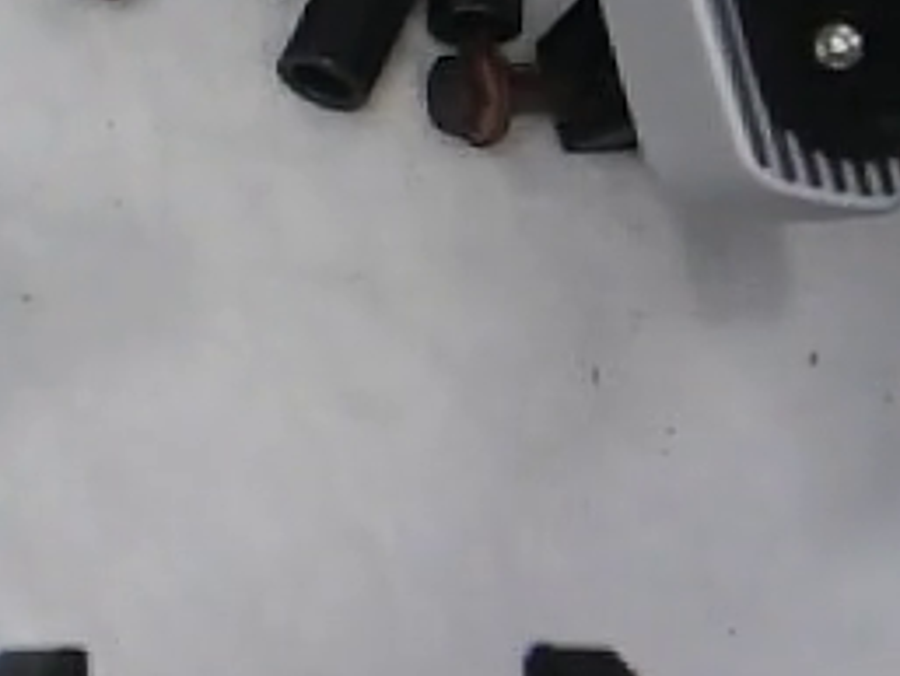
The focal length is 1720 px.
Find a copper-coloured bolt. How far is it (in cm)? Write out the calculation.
Pixel: (478, 92)
Opposite edges: (437, 121), (522, 66)
Size in the image = sqrt((522 - 437)^2 + (121 - 66)^2) = 101 px
Actual size: about 1.9 cm
Depth = focal length * actual size / size in the image = 1720 * 1.9 / 101 = 32.4 cm
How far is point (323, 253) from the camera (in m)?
0.311
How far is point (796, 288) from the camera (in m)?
0.340
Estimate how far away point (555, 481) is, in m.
0.315
